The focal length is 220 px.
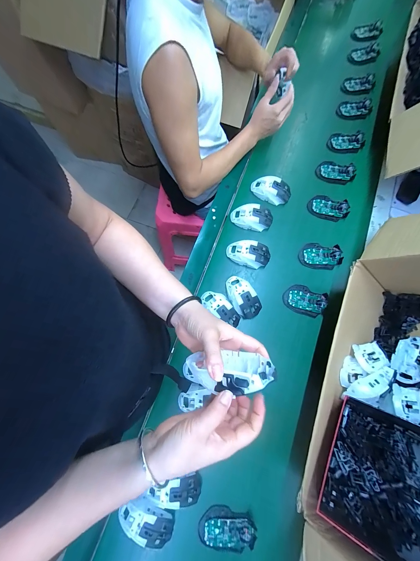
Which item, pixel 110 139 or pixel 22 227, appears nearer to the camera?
pixel 22 227

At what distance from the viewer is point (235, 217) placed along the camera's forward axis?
24.74 inches

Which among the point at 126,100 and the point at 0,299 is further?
the point at 126,100

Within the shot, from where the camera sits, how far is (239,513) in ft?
1.393

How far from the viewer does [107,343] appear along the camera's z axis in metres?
0.228

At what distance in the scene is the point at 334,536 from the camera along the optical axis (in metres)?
0.314

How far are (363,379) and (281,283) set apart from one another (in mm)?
278

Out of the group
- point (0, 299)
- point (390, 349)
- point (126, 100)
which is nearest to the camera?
point (0, 299)

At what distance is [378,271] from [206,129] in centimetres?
57.5

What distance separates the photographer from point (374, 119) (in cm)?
72.6

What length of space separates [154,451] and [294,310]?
456mm

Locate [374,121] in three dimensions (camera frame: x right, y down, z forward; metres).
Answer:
(0.534, -0.508, 0.725)

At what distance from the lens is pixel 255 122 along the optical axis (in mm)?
630

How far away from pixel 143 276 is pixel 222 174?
1.598 feet

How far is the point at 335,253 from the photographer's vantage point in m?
0.594

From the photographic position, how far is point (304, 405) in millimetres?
519

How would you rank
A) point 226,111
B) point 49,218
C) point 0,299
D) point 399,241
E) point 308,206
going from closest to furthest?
point 0,299, point 49,218, point 399,241, point 308,206, point 226,111

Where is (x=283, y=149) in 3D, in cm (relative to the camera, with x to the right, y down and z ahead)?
(23.8, -41.6, 72.4)

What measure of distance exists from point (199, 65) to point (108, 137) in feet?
3.627

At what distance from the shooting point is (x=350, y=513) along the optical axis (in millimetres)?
319

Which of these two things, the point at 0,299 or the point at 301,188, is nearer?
the point at 0,299

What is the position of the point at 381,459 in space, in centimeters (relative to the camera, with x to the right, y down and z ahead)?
(29.8, 31.0, 34.6)

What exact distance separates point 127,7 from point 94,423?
0.786 meters
